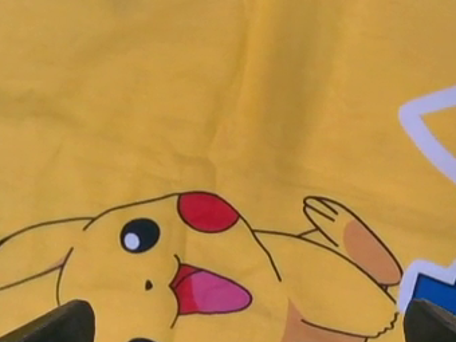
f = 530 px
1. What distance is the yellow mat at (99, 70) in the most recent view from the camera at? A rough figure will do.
32 centimetres
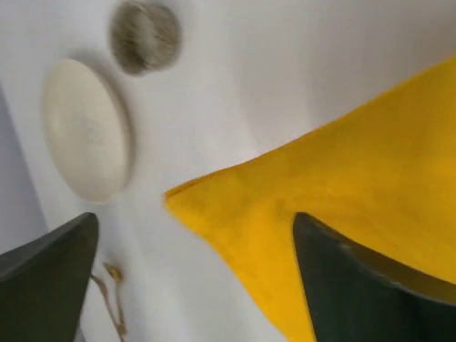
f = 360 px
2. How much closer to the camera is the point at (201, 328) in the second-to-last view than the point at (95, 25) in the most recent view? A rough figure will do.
9 centimetres
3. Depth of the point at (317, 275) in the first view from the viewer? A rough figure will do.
32 centimetres
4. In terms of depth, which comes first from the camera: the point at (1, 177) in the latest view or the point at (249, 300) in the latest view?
the point at (249, 300) in the latest view
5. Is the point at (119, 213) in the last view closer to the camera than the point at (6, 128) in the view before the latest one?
no
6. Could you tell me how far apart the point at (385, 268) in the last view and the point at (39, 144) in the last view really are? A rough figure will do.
65 centimetres
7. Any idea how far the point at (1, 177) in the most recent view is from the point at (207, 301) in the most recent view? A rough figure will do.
52 centimetres
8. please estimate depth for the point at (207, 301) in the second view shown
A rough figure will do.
44 centimetres
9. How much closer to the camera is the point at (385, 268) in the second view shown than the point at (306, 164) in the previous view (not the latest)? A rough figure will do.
22 centimetres
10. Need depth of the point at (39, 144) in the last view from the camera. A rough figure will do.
62 centimetres
